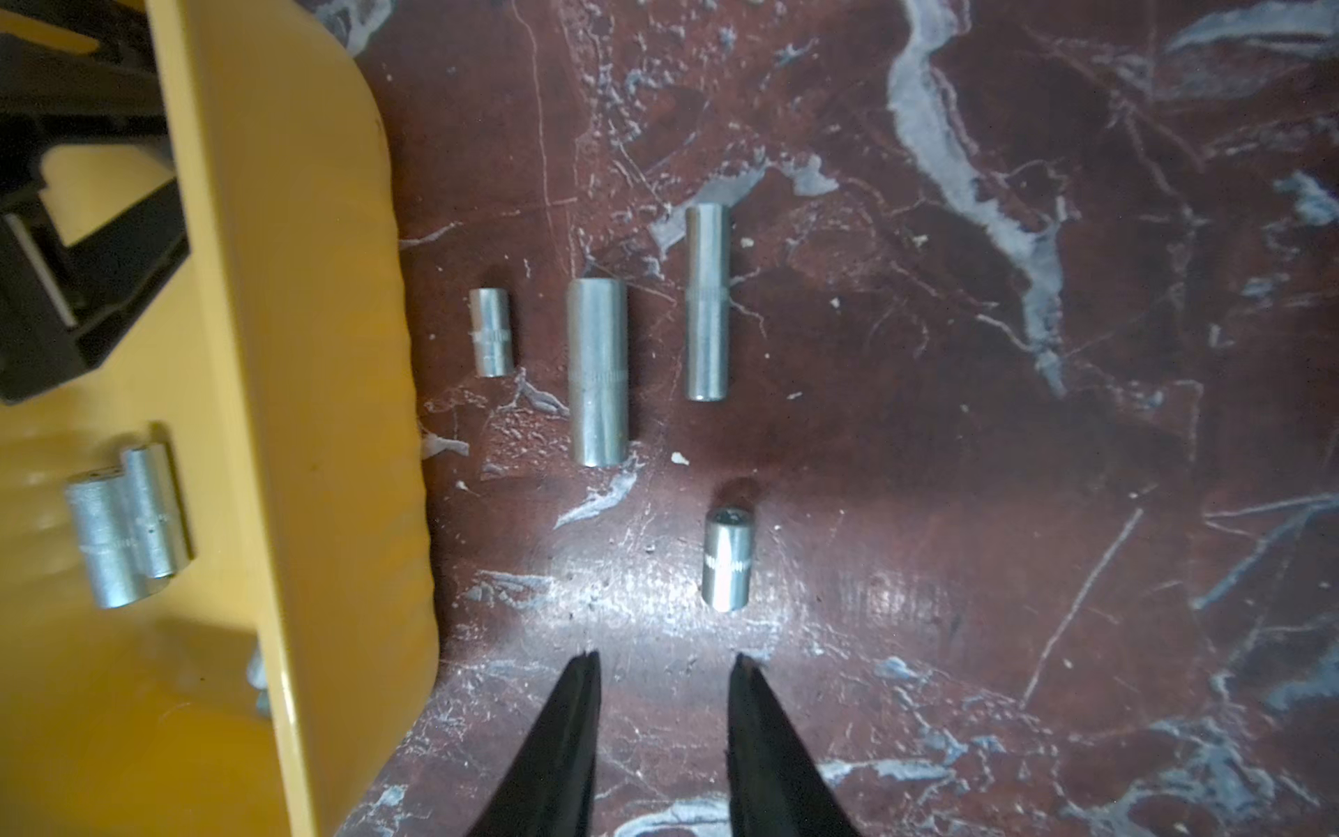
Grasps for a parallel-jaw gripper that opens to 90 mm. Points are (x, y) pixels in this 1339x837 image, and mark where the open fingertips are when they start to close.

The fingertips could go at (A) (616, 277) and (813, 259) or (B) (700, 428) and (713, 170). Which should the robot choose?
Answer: B

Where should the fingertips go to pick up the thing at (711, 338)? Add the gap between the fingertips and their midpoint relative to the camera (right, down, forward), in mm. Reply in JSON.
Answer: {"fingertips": [[660, 301], [760, 311]], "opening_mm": 28, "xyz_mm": [14, -28, 131]}

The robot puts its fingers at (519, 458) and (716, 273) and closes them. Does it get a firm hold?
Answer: No

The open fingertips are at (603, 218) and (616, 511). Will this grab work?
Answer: Yes

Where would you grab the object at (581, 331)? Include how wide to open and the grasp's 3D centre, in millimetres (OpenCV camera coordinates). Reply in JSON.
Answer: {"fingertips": [[547, 370], [669, 375]], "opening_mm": 38, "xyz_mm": [-15, -11, 139]}

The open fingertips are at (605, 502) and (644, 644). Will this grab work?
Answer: No

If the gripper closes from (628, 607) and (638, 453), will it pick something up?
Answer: No

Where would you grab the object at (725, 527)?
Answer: [[668, 544], [789, 559]]

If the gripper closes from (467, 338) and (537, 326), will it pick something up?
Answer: Yes

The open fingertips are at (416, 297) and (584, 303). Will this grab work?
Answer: No

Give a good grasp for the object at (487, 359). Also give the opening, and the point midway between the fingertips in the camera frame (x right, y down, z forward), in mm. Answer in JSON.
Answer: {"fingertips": [[453, 333], [547, 332]], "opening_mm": 32, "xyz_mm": [-49, -23, 145]}

